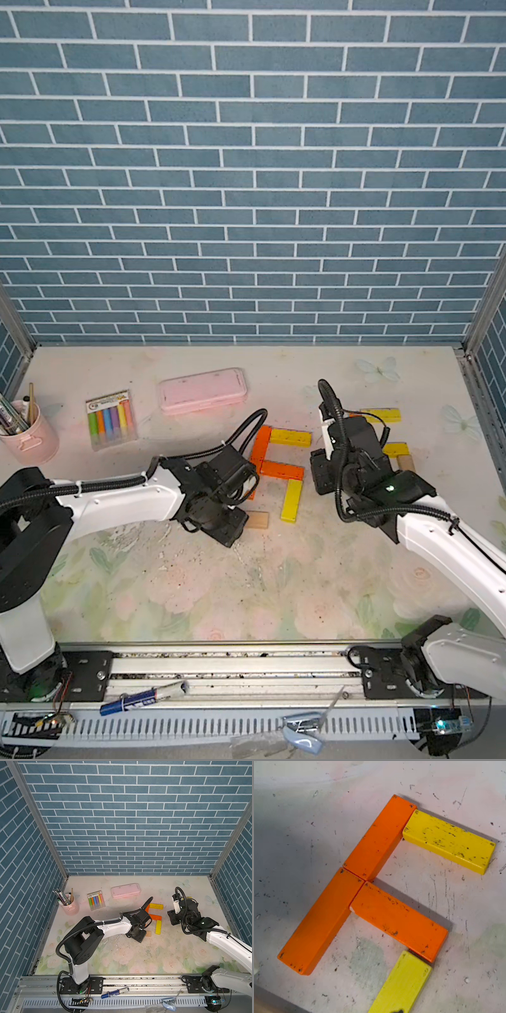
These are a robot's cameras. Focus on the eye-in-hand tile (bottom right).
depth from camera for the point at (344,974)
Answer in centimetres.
~27.3 cm
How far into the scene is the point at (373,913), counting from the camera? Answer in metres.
~0.267 m
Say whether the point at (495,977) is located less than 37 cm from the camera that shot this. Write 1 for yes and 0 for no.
1
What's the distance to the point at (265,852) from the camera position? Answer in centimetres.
~33.6 cm
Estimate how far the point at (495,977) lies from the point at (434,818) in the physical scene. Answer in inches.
~6.0 in
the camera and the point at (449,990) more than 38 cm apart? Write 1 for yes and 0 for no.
0
